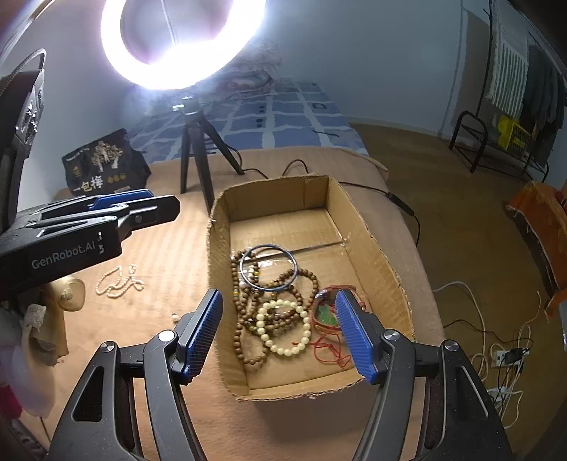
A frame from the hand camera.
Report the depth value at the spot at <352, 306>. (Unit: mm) 97 millimeters
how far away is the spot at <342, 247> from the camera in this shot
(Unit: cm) 29.0 centimeters
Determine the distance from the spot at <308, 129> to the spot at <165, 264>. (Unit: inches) 20.8 inches
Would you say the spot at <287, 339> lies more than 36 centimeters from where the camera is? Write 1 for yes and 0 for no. 0
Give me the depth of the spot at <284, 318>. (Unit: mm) 221 millimeters
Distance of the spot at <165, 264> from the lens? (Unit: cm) 29.0 centimeters
